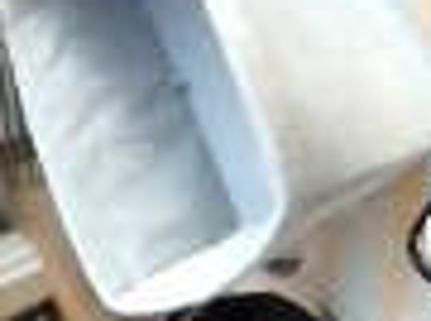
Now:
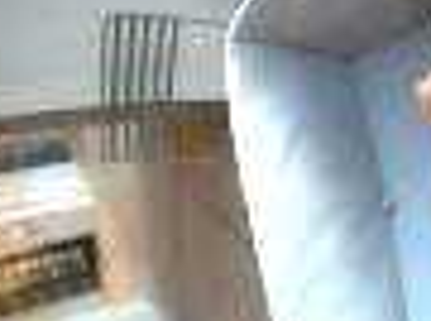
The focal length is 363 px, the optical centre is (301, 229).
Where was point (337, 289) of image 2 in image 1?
[119, 165]
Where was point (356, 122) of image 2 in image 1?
[135, 21]
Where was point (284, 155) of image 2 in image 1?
[52, 56]
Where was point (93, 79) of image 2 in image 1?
out of view
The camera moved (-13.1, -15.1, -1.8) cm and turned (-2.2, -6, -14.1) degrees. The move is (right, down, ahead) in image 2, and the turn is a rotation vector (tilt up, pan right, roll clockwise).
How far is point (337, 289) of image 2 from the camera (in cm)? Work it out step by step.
Match in image 1: (119, 165)
Lens distortion: too large to triangulate
Depth by eye ≈ 31.5 cm
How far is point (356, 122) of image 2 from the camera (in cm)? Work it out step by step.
Match in image 1: (135, 21)
Lens distortion: too large to triangulate
Depth by eye ≈ 34.3 cm
